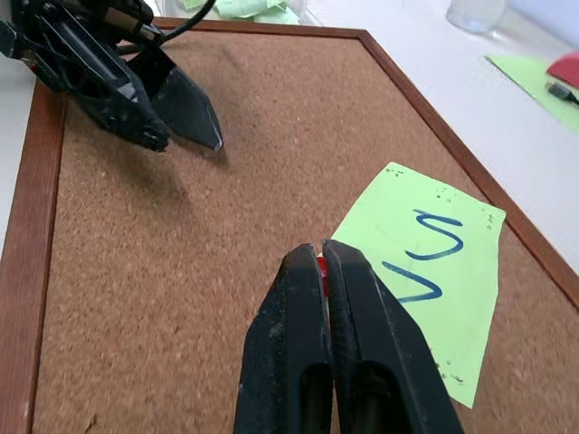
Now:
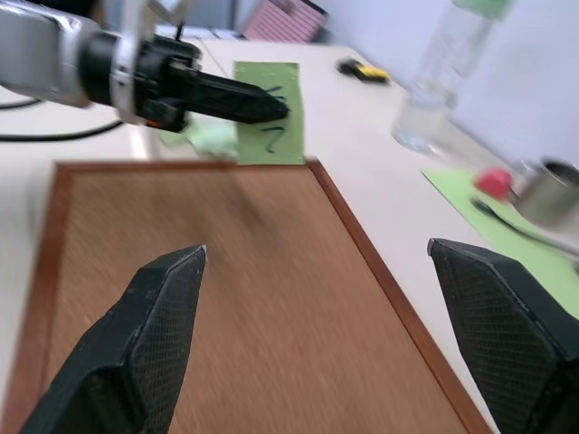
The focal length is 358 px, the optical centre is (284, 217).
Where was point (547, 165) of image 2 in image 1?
out of view
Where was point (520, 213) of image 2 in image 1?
out of view
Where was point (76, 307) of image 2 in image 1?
[89, 162]
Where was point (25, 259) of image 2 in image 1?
[22, 111]
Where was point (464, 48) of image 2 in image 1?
out of view
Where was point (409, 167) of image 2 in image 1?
[470, 51]
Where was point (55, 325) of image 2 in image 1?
[64, 179]
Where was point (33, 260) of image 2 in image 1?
[32, 112]
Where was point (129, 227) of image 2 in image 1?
hidden
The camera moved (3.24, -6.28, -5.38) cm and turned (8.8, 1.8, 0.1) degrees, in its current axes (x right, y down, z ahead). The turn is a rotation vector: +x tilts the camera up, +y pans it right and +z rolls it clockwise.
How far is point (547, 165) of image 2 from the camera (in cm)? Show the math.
Same point in image 1: out of view, so can't triangulate
Estimated depth ≈ 49.1 cm
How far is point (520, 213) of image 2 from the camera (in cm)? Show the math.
Same point in image 1: out of view, so can't triangulate
Estimated depth ≈ 49.7 cm
